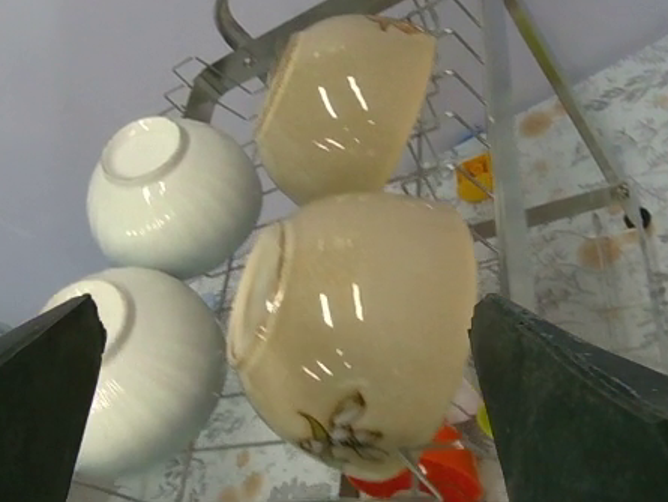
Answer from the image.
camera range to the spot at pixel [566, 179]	721 mm
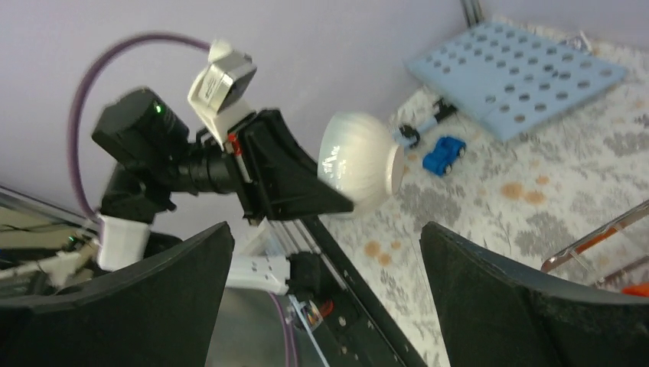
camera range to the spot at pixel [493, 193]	650 mm
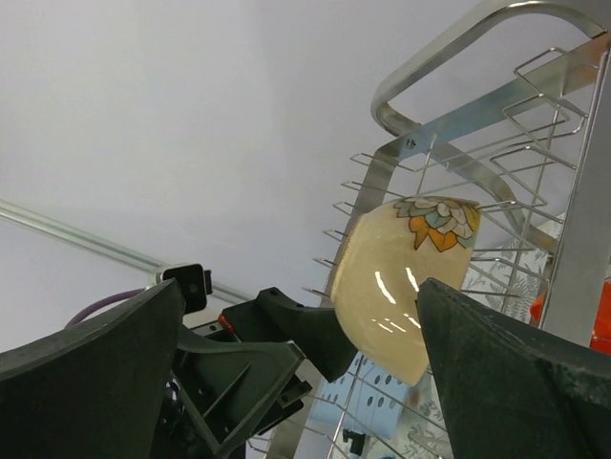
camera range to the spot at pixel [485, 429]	94 mm
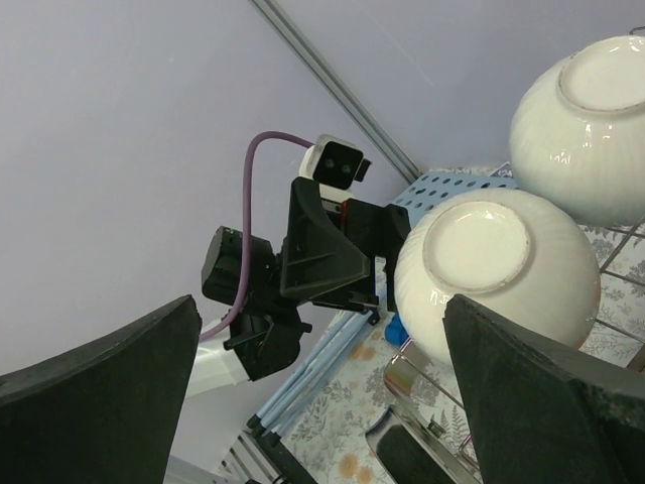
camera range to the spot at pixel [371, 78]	897 mm
